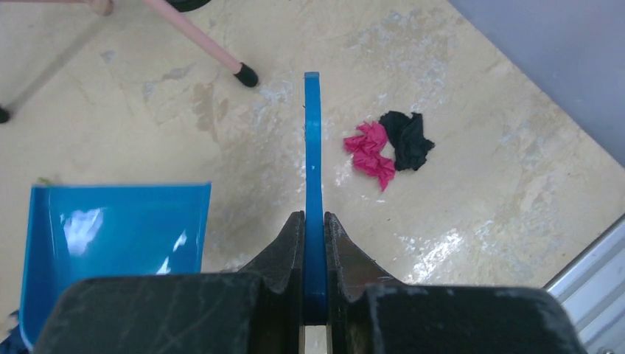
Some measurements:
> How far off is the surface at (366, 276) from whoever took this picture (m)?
0.08 meters
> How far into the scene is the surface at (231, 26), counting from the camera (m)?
0.38 meters
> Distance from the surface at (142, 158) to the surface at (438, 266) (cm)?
35 centimeters
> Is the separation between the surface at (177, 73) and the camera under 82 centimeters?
Yes
